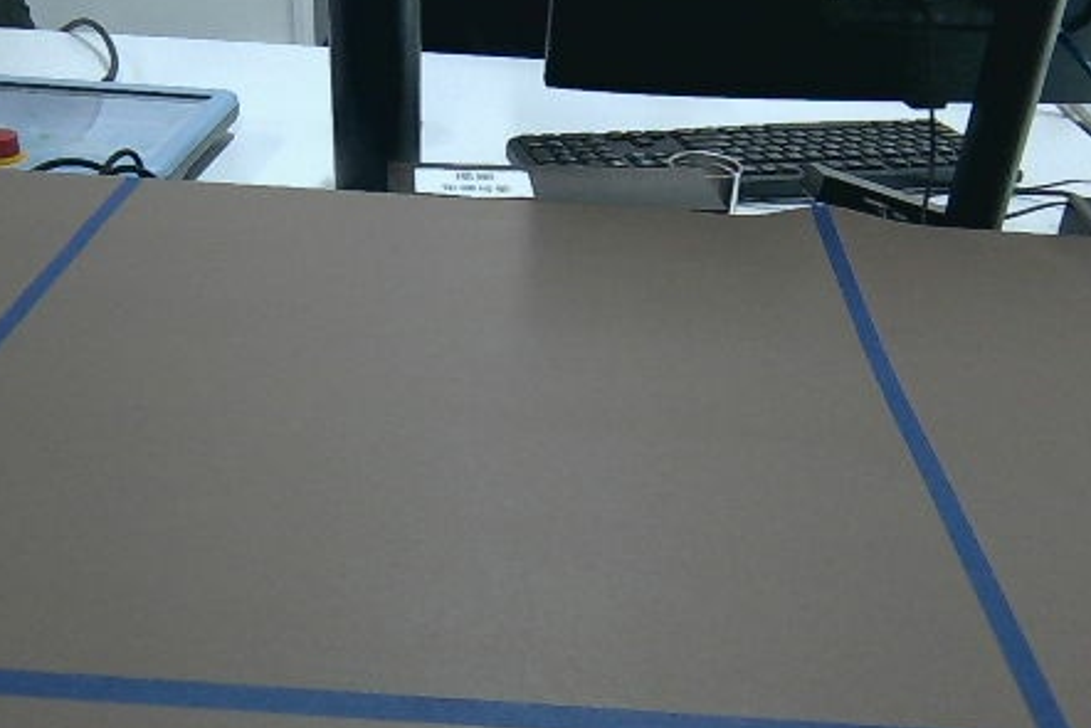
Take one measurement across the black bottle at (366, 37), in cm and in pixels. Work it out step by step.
Physical span ≈ 6.6 cm
Edges: (329, 37), (418, 37)
Apparent span = 418 - 329 = 89 px
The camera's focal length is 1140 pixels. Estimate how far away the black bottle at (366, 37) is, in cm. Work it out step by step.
Distance = focal length * physical span / apparent span = 1140 * 6.6 / 89 = 84.5 cm
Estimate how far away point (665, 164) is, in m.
0.955
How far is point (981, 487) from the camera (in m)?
0.443
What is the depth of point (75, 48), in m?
1.201
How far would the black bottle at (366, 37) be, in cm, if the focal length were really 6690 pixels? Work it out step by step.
Distance = focal length * physical span / apparent span = 6690 * 6.6 / 89 = 496.1 cm
